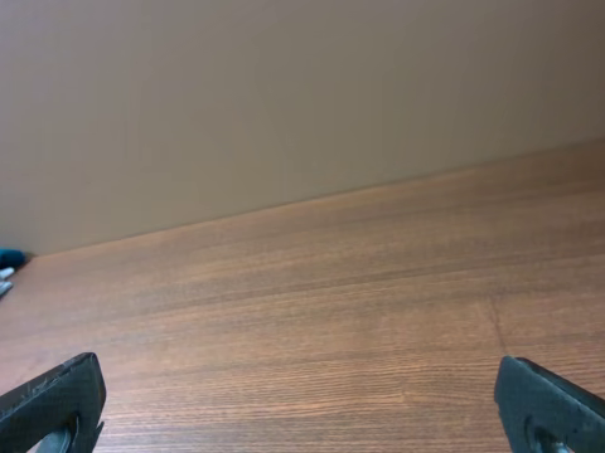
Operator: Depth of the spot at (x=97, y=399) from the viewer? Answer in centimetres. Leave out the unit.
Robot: 9.3
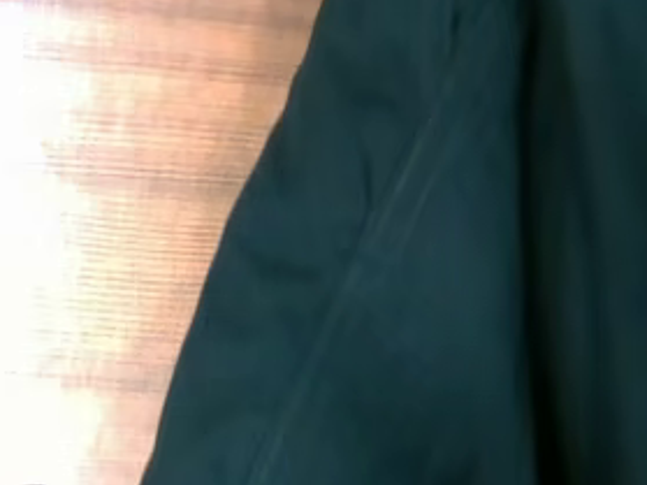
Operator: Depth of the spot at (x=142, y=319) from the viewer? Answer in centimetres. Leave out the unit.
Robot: 20.4
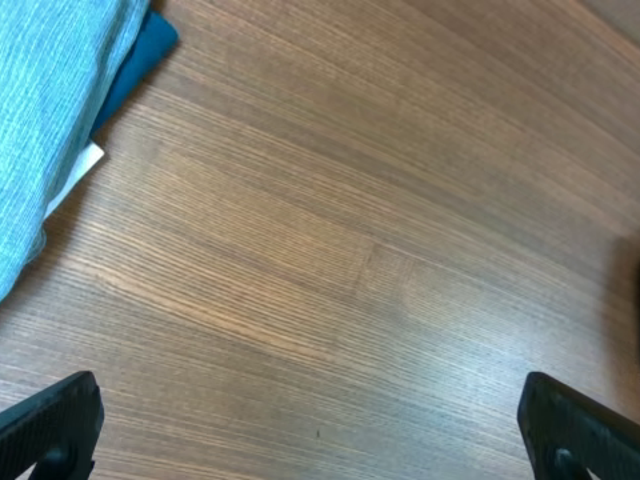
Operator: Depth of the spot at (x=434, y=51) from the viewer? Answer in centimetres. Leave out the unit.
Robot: 34.4
